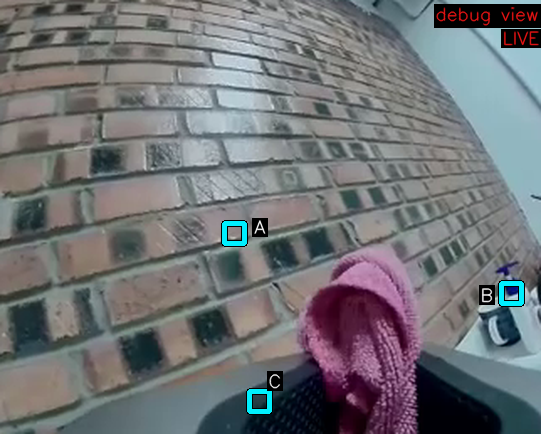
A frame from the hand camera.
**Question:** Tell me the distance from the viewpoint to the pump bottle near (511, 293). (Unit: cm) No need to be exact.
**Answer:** around 30 cm

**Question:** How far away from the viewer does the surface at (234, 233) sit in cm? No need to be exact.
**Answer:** around 36 cm

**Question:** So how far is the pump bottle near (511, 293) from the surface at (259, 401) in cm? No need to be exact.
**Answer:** around 49 cm

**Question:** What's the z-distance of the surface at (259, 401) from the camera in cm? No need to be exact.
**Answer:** around 5 cm

